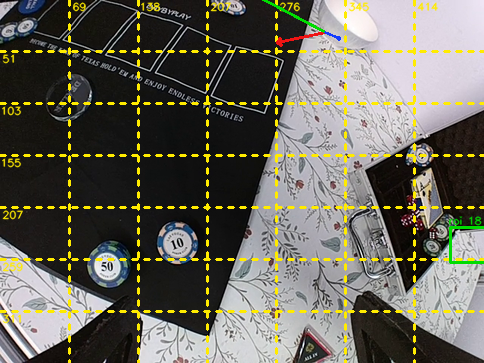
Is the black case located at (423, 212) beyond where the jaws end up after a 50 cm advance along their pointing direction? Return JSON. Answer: {"value": false}
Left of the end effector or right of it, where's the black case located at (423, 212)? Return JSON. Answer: {"value": "right"}
